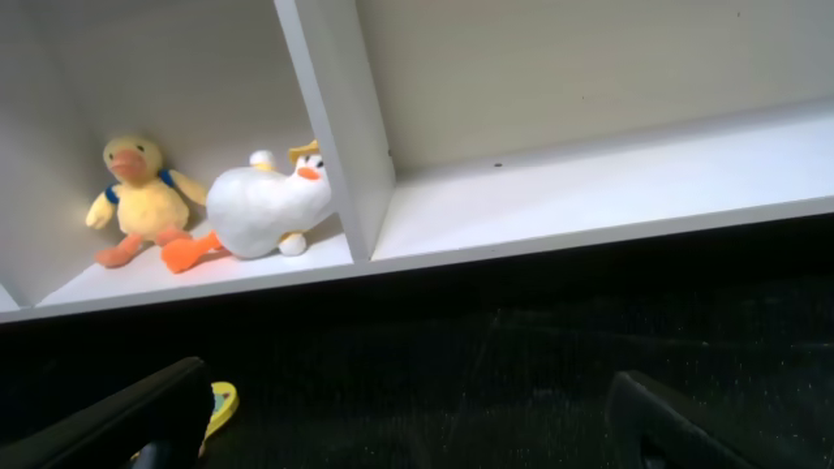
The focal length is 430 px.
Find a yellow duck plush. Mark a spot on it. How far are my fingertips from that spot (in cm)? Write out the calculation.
Where the fingertips would meet: at (415, 369), depth ≈ 9.9 cm
Yellow duck plush: at (143, 199), depth ≈ 42.4 cm
Forward = object depth - fingertip depth = 42.4 - 9.9 = 32.5 cm
Right of the fingertips ≈ -27.0 cm
Down from the fingertips ≈ -6.9 cm
Distance = √(forward² + right² + down²) = √(32.5² + (-27.0)² + (-6.9)²) = 42.8 cm
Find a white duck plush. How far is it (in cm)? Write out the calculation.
Location: (267, 206)
Edges: (236, 168), (252, 257)
Size in the image = √((252 - 236)² + (257 - 168)²) = 90 px
Physical size ≈ 7.4 cm
Distance from the camera = focal length · physical size / size in the image = 430 · 7.4 / 90 = 35.4 cm
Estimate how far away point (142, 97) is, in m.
0.43
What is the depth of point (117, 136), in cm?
45.1
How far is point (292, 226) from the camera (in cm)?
34.3
